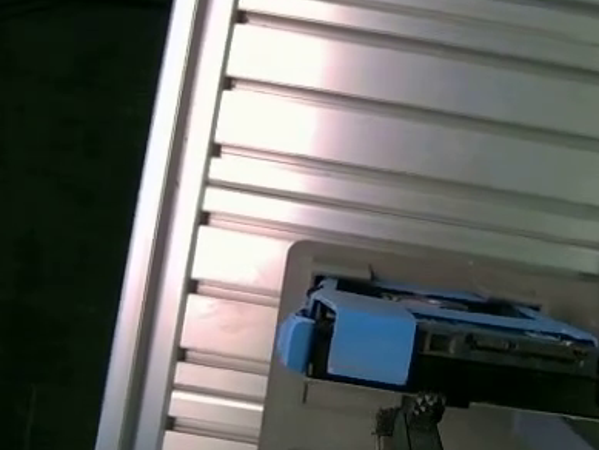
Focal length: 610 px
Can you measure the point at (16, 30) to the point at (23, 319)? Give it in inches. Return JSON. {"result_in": 21.7}
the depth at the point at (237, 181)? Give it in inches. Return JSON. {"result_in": 14.2}
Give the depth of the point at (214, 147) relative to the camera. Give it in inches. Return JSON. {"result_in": 14.3}
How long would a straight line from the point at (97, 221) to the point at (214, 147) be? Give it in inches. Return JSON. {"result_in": 35.1}
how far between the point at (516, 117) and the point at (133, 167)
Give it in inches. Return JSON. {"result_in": 37.2}
